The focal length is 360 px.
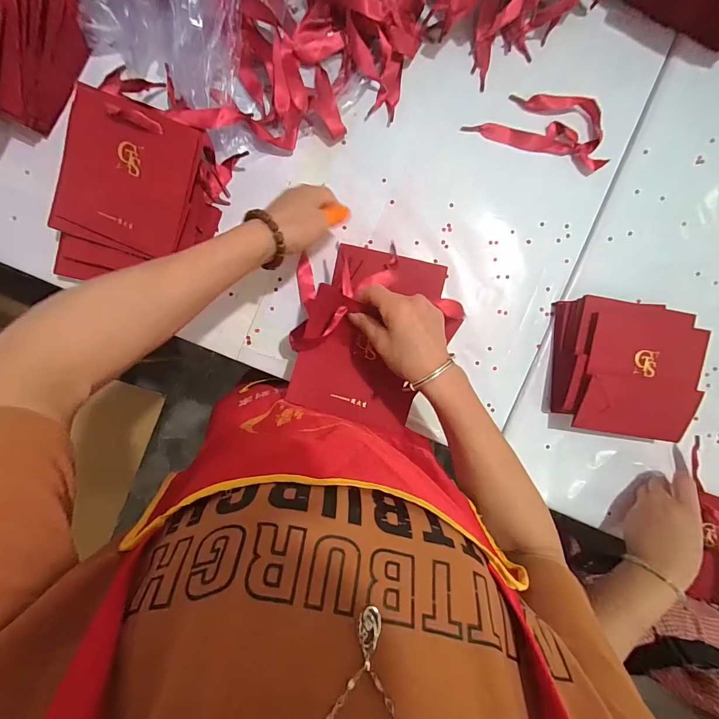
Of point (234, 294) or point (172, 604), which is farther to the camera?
point (234, 294)

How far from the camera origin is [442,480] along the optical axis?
329mm

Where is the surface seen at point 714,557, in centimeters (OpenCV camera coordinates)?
(47.0, 26.2, 47.9)

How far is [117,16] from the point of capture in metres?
0.419

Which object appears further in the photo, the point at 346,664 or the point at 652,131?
the point at 652,131

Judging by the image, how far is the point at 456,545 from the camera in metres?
0.192

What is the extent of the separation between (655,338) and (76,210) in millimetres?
681

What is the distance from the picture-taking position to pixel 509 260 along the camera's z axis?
18.27 inches

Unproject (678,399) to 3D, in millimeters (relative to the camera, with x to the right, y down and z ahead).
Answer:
(381, 48, 431)

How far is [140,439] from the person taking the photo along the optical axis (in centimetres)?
71.0

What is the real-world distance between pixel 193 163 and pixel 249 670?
42.6 centimetres

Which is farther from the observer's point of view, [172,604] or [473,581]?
[473,581]

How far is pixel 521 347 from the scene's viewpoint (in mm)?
470

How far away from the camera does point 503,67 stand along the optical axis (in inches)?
17.88

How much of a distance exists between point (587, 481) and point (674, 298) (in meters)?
0.265

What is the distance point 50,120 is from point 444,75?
0.485 m

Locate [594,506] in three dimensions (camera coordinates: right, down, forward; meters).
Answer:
(0.312, 0.195, 0.479)

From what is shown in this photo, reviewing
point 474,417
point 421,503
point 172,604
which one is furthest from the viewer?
point 474,417

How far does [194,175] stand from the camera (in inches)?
15.22

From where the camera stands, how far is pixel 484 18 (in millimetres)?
436

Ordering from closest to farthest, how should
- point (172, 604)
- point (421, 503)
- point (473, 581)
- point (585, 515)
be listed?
point (172, 604) → point (473, 581) → point (421, 503) → point (585, 515)

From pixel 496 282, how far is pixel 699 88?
0.352m

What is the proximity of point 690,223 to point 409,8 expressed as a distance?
43.7 centimetres
